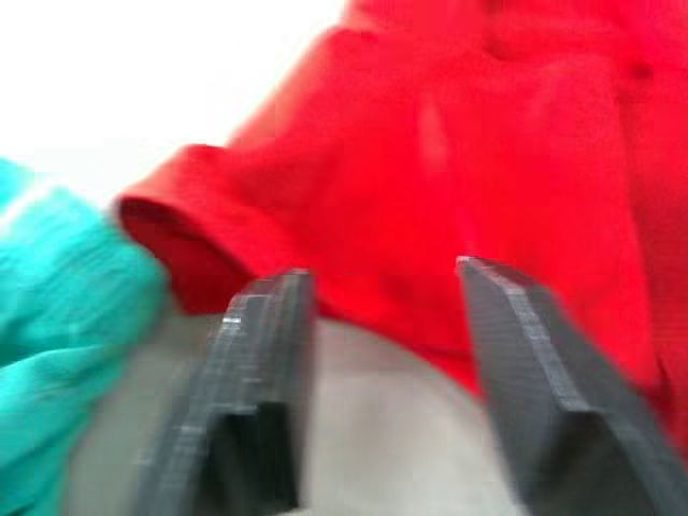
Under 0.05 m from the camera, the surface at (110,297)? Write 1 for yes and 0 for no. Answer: 0
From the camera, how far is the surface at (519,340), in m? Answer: 0.067
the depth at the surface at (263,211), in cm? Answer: 12.1
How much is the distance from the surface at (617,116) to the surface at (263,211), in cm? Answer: 10.7
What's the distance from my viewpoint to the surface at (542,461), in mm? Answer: 61
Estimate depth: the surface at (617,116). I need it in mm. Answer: 122
